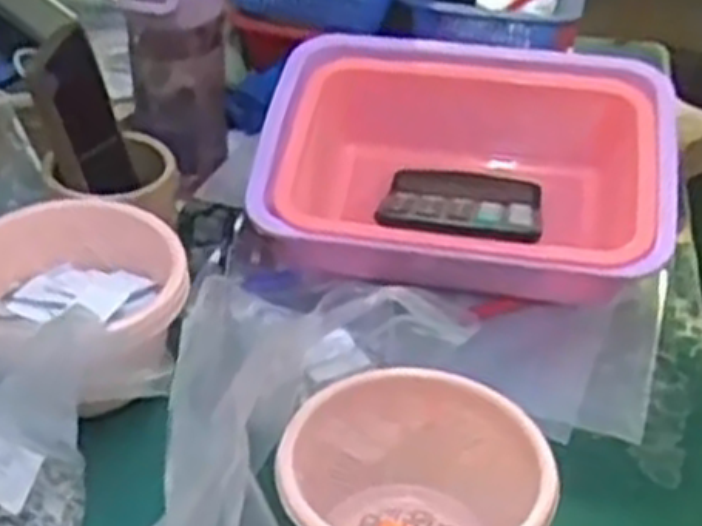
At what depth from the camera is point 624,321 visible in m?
0.896

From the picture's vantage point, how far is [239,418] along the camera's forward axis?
64.1 centimetres

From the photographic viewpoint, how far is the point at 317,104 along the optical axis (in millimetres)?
980

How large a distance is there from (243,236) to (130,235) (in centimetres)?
13.6

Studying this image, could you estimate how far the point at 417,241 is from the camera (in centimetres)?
83.5

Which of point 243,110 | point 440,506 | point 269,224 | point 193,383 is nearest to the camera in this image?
point 193,383

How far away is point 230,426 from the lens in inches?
25.10

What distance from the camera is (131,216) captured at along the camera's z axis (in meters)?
0.802

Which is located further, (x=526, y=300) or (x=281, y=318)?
(x=526, y=300)

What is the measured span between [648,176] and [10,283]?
0.542 m

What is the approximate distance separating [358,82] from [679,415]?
0.373 m

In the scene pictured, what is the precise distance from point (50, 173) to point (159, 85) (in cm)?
15.5

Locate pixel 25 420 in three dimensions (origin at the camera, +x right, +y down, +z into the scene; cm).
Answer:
(-18.3, 8.9, 63.2)

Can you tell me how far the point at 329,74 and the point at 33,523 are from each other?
0.453 meters

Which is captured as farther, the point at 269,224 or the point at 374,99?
the point at 374,99

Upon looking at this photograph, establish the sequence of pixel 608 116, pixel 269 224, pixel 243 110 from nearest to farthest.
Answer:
pixel 269 224
pixel 608 116
pixel 243 110

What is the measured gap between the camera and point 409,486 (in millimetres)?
733

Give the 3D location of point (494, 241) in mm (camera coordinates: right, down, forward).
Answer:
(102, -15, 830)

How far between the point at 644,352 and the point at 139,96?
18.36 inches

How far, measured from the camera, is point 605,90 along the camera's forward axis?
966mm

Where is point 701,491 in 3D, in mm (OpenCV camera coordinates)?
(232, 152, 774)

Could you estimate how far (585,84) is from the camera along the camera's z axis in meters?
0.967

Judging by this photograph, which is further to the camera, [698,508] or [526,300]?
[526,300]
